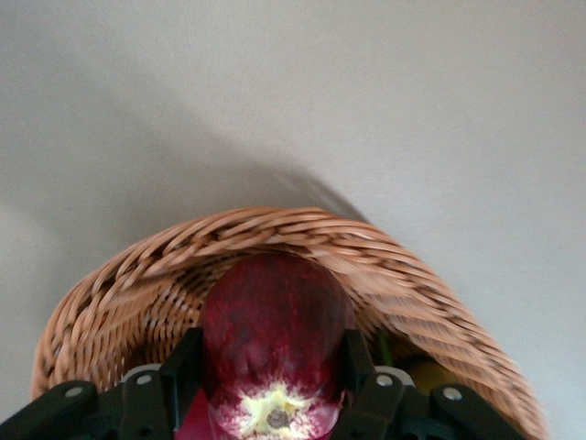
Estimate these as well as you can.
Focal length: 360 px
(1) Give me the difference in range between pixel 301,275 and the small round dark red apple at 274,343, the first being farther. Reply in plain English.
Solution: 2.3 centimetres farther.
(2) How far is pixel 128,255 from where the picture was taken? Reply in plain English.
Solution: Maybe 16.1 centimetres.
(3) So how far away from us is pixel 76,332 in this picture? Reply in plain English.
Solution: Approximately 16.7 centimetres.
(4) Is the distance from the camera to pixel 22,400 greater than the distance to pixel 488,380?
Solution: yes
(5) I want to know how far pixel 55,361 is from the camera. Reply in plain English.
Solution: Somewhere near 17.2 centimetres.
